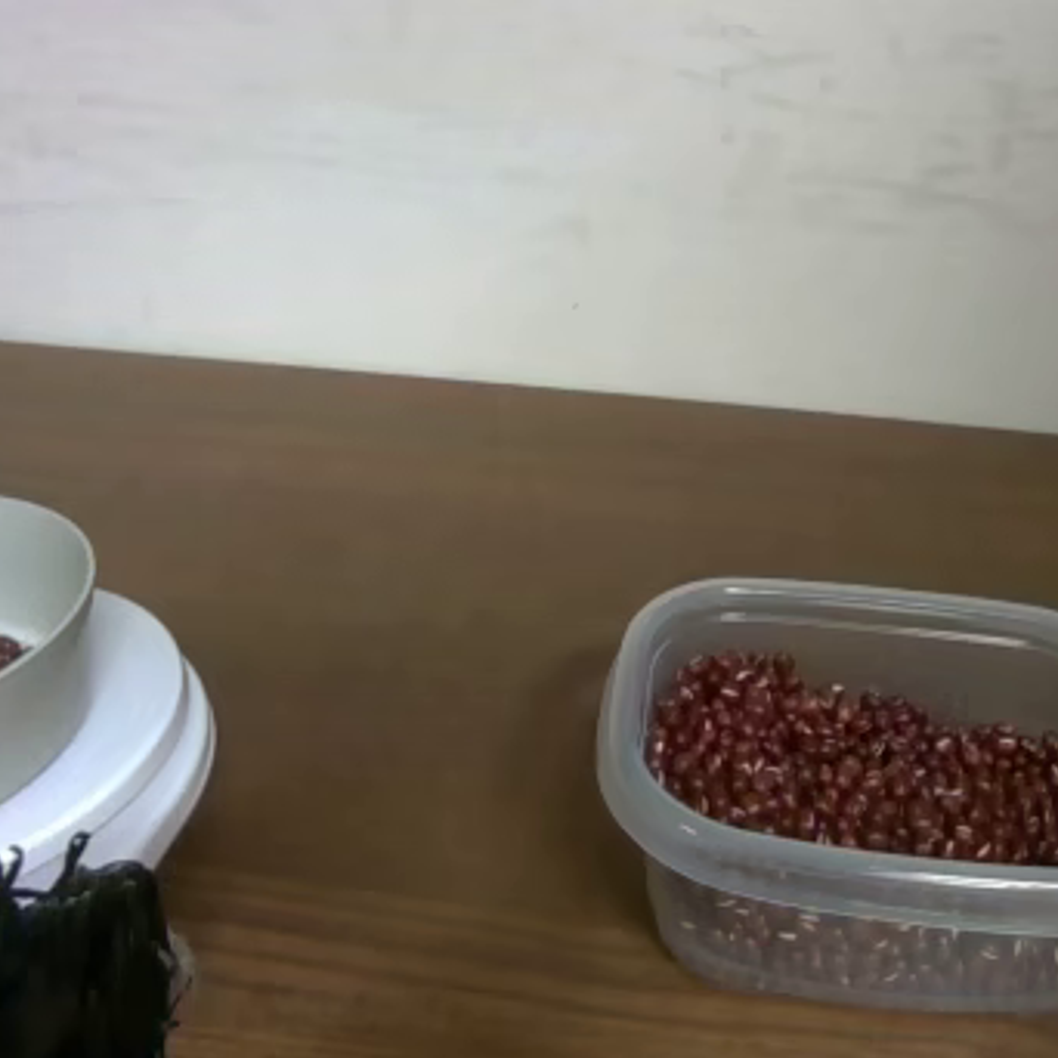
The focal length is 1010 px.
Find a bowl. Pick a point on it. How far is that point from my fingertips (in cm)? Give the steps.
Where the fingertips would meet: pixel (660, 925), depth: about 9.5 cm
Bowl: pixel (799, 917), depth: about 24.6 cm
Ahead = object depth - fingertip depth = 24.6 - 9.5 = 15.1 cm
Right of the fingertips: about 3.4 cm
Down from the fingertips: about 5.4 cm
Total distance = sqrt(ahead^2 + right^2 + down^2) = sqrt(15.1^2 + 3.4^2 + 5.4^2) = 16.4 cm
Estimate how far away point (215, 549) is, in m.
0.446
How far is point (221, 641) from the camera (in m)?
0.393
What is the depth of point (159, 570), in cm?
42.9
